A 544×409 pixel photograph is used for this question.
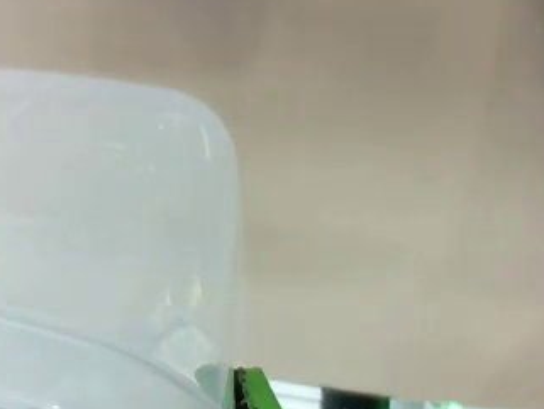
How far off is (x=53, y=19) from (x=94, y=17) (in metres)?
0.022

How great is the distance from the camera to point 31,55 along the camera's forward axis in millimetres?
303

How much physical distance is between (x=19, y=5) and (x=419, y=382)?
36.6 cm

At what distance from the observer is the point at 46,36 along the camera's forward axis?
0.296 meters

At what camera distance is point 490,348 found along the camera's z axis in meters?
0.404

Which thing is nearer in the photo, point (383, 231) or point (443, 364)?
point (383, 231)

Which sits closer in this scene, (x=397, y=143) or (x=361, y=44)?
(x=361, y=44)

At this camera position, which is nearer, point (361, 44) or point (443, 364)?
point (361, 44)

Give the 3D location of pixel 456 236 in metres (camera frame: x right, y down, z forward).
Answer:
(0.108, 0.017, 0.348)

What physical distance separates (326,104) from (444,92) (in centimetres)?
5.9

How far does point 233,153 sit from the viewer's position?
1.073 feet

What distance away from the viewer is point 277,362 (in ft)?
1.436

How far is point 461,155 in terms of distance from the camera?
1.032 ft

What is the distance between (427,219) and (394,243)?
26 millimetres

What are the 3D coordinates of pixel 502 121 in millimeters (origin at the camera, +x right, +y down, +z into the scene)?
(117, -44, 298)

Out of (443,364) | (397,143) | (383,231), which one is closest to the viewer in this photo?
(397,143)

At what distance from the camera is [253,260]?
0.377 meters

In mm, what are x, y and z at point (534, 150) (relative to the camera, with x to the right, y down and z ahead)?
(139, -31, 306)

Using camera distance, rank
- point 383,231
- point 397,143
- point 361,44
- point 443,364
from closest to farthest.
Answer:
point 361,44, point 397,143, point 383,231, point 443,364

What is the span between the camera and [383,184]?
0.331m

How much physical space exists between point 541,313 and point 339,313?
136 millimetres

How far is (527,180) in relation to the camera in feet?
1.043

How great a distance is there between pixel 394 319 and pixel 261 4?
0.223 metres
